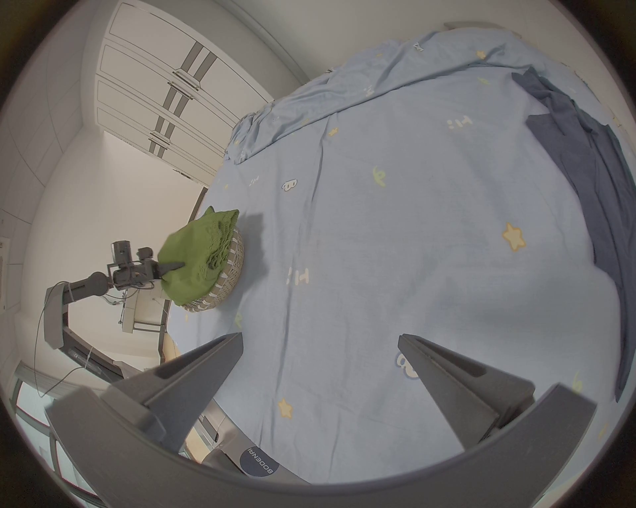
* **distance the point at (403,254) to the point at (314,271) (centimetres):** 15
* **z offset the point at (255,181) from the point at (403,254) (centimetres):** 34
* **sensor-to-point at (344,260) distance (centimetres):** 27
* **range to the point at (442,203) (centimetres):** 21
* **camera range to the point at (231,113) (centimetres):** 96
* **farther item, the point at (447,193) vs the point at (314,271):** point at (314,271)
